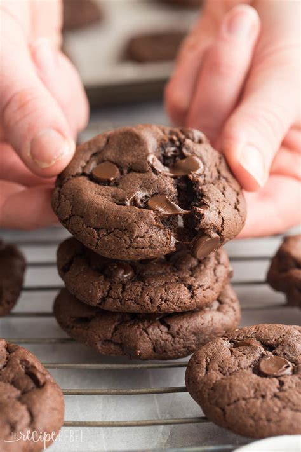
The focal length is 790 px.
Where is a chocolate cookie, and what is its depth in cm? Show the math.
Position in the image: (149, 194)
Edges: (54, 192), (242, 198)
Size in pixels = sqrt((242 - 54)^2 + (198 - 192)^2) = 188 px
Physical size: about 6.7 cm
Depth = focal length * physical size / size in pixels = 790 * 6.7 / 188 = 28.2 cm
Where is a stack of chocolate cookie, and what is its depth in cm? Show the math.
Position in the image: (148, 243)
Edges: (144, 358), (150, 125)
Size in pixels = sqrt((150 - 144)^2 + (358 - 125)^2) = 233 px
Physical size: about 8.5 cm
Depth = focal length * physical size / size in pixels = 790 * 8.5 / 233 = 28.8 cm
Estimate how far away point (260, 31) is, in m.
0.382
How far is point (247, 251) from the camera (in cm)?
37.9
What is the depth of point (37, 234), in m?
0.393
